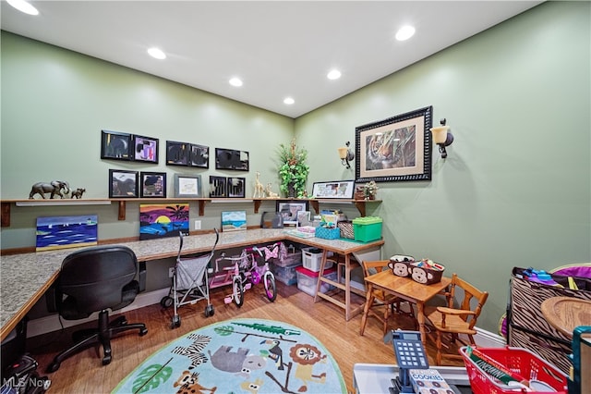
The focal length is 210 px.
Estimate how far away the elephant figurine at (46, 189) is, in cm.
200.6
